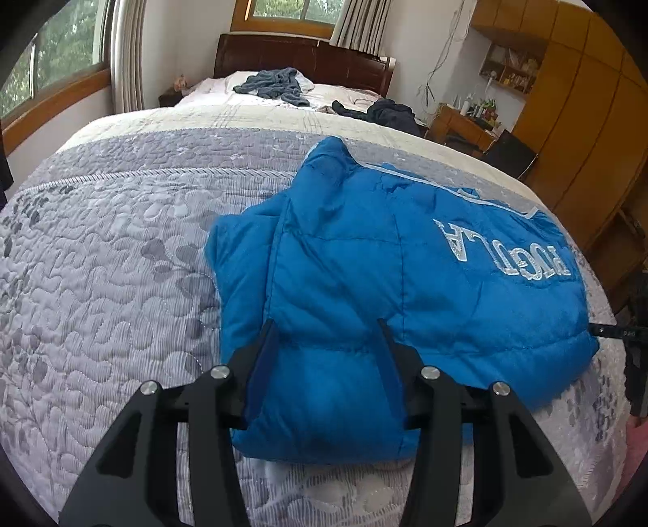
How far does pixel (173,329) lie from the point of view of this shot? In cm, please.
I'd say 14.5 cm.
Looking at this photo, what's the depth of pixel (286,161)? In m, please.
Depth: 0.307 m.
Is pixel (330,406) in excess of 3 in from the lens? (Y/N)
Y.
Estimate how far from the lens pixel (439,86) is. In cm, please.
Around 213.0 cm.
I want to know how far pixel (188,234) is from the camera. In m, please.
Approximately 0.198 m.
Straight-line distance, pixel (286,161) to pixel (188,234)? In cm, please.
Looks like 17.1 cm.
